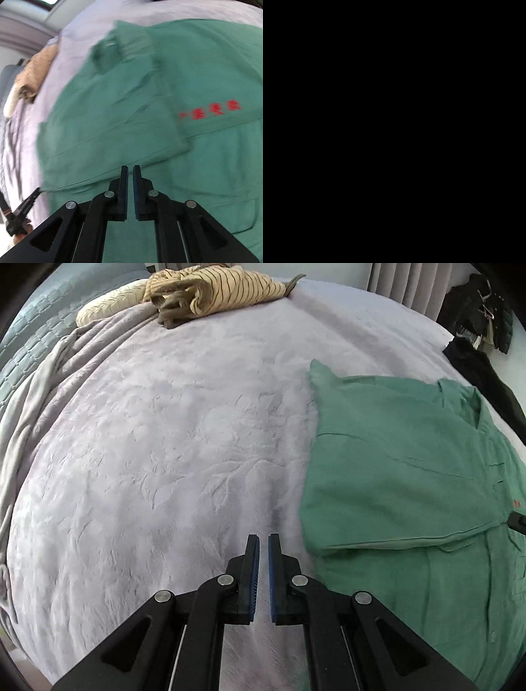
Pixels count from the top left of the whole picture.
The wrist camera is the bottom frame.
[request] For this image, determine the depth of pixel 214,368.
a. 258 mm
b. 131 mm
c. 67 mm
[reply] a
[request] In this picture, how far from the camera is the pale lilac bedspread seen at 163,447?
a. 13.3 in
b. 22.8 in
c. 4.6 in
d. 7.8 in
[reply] d
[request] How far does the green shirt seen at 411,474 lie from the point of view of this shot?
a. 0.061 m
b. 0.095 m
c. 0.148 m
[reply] c
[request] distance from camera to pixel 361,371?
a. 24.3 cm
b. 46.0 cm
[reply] a
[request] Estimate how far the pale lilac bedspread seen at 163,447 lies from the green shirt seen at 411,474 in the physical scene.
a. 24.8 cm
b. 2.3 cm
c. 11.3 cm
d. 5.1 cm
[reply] a
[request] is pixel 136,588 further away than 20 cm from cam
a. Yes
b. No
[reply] b
